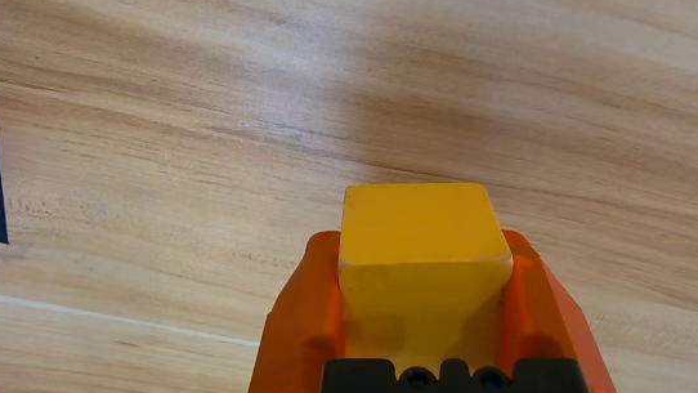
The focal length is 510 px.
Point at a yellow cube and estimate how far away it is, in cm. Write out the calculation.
Location: (423, 246)
Opposite edges: (339, 281), (509, 276)
Apparent size = √((509 − 339)² + (281 − 276)²) = 170 px
Real size ≈ 4.0 cm
Distance from the camera = focal length × real size / apparent size = 510 × 4.0 / 170 = 12.0 cm
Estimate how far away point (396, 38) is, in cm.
16.5
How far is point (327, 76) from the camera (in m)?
0.17
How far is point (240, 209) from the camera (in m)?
0.19
